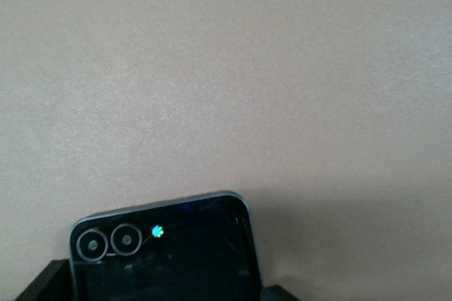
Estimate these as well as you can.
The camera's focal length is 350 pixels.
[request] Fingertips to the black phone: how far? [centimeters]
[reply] 2.7 cm
